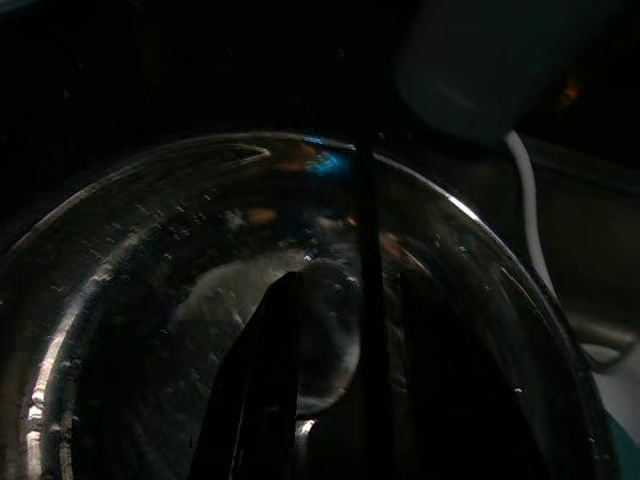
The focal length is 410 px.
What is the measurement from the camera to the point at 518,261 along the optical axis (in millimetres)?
139

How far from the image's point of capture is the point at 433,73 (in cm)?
31.1

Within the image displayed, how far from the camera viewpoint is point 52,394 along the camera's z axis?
0.127m

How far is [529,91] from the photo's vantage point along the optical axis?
0.298m

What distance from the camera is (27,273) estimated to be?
0.414 feet

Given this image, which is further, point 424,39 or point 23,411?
point 424,39

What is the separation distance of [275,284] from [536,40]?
26.0cm

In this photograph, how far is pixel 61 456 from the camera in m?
0.123

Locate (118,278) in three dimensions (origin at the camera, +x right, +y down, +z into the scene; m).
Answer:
(-0.072, 0.014, 0.144)

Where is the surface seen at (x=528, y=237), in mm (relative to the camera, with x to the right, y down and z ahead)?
(168, 0, 332)

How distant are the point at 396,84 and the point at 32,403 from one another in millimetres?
334

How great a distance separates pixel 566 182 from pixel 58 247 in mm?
422

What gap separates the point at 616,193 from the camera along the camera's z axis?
40.6 cm

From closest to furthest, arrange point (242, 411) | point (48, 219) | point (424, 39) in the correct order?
point (242, 411) < point (48, 219) < point (424, 39)

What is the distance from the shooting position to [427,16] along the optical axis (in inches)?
11.83

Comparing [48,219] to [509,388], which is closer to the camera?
[509,388]

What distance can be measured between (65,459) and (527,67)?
1.069 ft

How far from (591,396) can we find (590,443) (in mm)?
16

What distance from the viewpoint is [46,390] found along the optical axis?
12.7 centimetres

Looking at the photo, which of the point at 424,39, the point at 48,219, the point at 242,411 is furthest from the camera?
the point at 424,39

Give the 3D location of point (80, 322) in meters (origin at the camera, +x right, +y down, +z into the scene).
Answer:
(-0.082, 0.029, 0.137)

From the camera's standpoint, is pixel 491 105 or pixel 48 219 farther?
pixel 491 105
